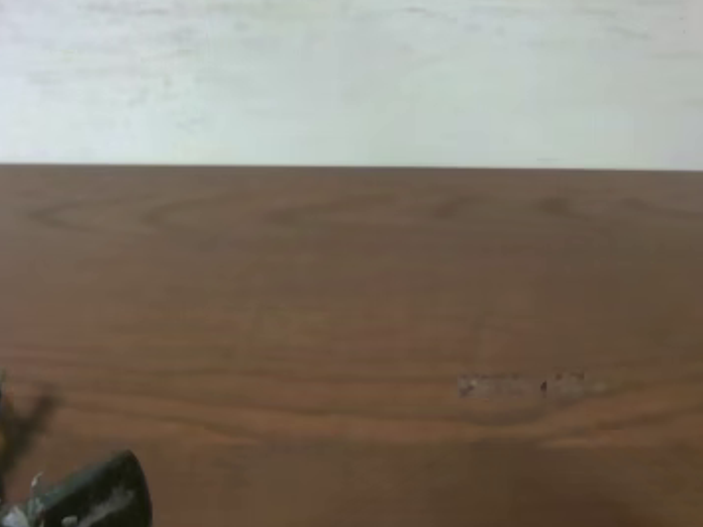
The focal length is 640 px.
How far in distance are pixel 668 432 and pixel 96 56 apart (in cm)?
55.6

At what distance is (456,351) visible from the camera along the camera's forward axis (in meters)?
0.378

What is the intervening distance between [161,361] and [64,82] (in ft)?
1.157

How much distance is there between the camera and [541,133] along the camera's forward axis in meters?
0.579

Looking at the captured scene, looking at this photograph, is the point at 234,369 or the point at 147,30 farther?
the point at 147,30

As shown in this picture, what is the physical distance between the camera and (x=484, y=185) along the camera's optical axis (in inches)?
22.51

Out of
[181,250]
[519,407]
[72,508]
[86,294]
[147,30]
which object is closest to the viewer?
[72,508]

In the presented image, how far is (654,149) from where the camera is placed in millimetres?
570

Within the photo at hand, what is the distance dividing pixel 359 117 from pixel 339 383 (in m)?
0.310

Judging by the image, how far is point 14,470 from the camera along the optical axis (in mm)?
327

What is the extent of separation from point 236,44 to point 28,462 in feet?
1.260

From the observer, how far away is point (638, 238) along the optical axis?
477mm

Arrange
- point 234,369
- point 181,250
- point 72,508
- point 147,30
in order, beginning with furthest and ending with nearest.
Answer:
point 147,30 > point 181,250 > point 234,369 > point 72,508

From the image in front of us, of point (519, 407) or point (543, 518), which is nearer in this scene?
point (543, 518)

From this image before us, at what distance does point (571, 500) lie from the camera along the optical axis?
0.281m

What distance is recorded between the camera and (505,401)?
0.340 meters

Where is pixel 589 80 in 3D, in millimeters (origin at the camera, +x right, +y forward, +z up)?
(211, 548, 163)

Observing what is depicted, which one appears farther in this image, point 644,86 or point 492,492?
point 644,86

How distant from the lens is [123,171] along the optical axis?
63.4cm

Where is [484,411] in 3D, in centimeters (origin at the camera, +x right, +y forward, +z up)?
(7.1, 33.4, -7.9)

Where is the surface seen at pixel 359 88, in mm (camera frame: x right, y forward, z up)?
(9, 584, 157)

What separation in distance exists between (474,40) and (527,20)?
4.8 centimetres

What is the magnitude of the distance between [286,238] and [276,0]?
0.683ft
